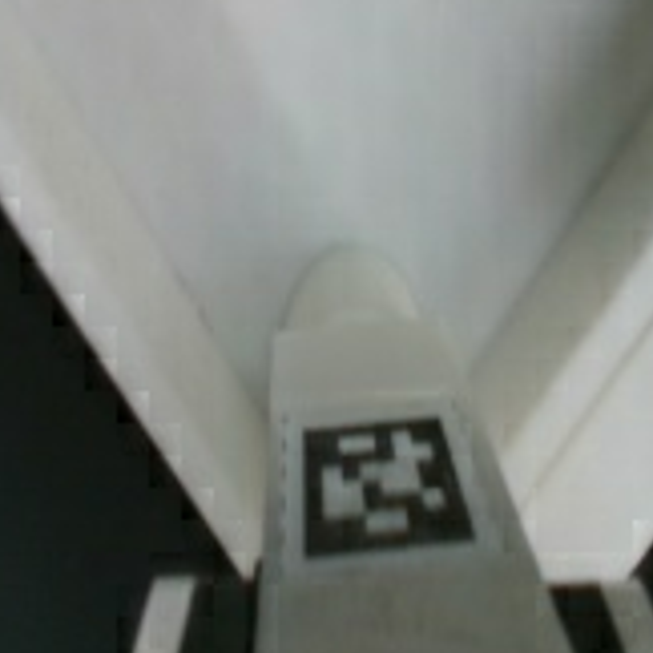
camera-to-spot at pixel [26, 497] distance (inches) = 6.0
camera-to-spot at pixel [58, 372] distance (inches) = 5.8
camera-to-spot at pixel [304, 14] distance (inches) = 5.2
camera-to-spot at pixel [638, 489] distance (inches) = 4.8
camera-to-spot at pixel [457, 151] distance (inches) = 5.4
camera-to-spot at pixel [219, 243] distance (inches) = 5.5
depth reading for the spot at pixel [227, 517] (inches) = 4.9
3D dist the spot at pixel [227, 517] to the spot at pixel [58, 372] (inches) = 2.0
